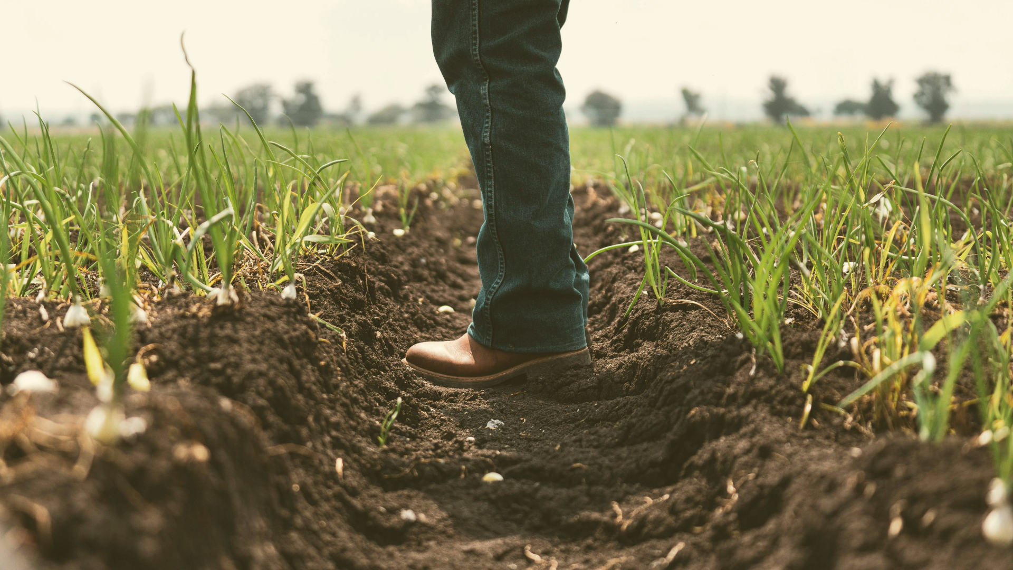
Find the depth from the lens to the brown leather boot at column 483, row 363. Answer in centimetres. 120.6 cm
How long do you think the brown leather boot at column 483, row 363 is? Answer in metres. 0.302 m
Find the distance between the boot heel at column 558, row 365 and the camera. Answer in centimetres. 119.2 cm
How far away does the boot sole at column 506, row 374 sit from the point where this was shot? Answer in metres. 1.206 m
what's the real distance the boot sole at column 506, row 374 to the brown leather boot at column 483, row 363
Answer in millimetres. 42 mm
